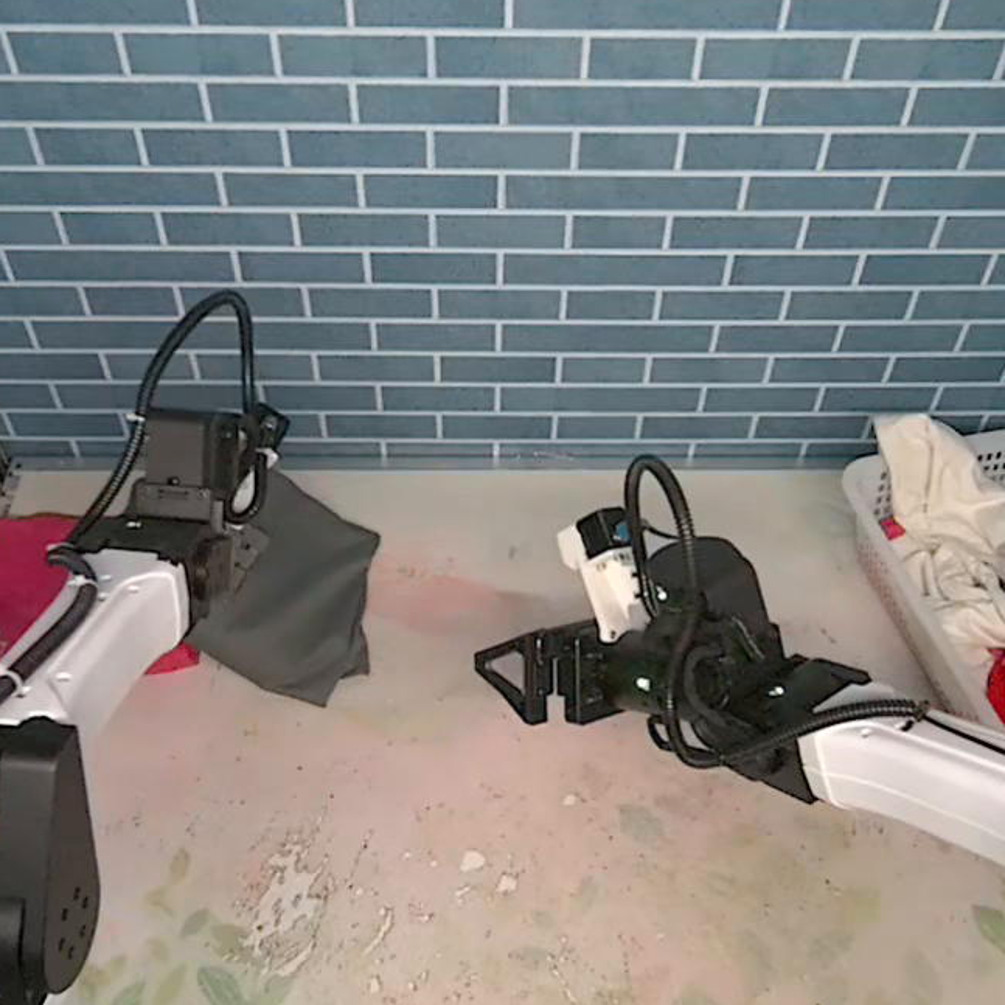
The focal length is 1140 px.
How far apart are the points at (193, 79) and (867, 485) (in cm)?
70.3
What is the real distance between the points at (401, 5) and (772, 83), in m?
0.308
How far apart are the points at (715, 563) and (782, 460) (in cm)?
62.9
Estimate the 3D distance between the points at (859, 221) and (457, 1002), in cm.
76.4
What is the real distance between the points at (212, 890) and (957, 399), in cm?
89.0
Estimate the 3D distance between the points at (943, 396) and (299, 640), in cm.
72.0
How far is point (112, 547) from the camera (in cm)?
68.5
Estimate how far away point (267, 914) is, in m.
0.914
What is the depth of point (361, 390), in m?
1.196
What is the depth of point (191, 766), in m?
1.004
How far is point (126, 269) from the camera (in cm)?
108.4
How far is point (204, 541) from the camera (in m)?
0.718
